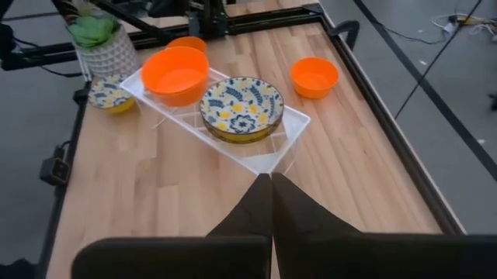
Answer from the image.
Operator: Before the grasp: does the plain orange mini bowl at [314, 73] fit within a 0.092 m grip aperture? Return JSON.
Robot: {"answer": false}
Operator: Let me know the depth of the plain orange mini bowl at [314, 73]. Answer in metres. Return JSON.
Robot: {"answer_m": 0.678}
